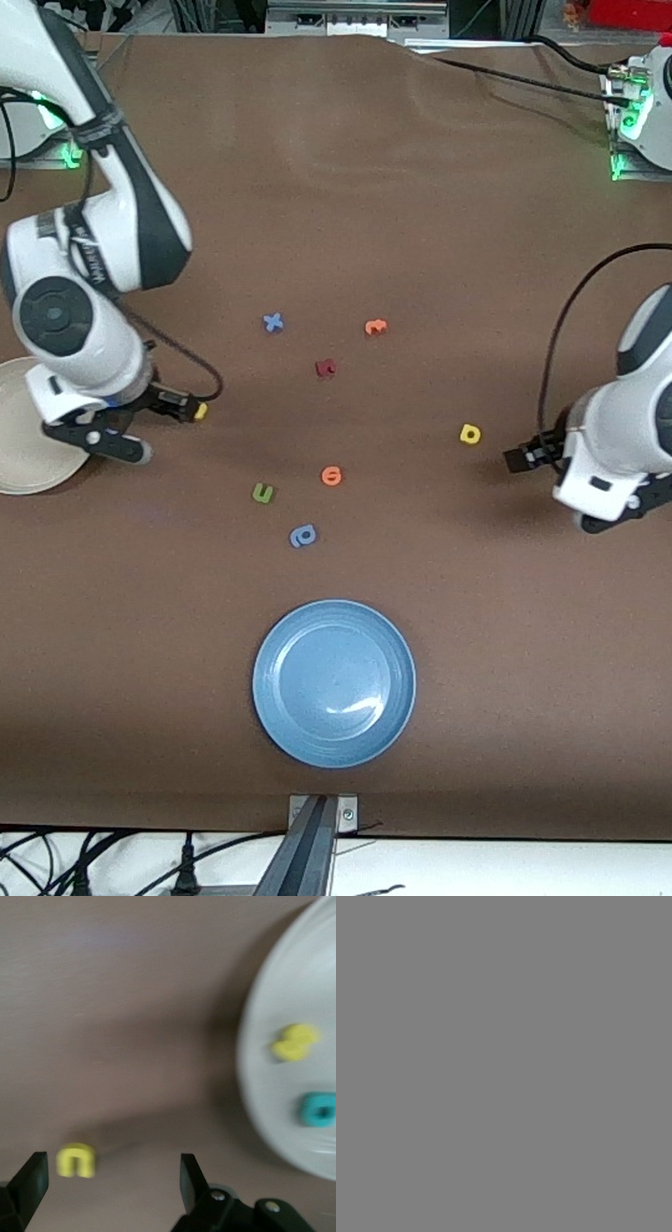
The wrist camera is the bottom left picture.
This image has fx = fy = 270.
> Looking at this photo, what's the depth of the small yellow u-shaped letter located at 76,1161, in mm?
around 203 mm
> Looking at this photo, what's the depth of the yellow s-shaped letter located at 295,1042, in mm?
around 174 mm
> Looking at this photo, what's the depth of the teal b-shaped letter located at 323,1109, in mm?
around 189 mm
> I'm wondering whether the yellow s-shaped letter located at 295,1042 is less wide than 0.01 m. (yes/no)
no
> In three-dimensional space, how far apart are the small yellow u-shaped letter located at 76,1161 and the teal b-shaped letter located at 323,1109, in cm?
around 18.1 cm
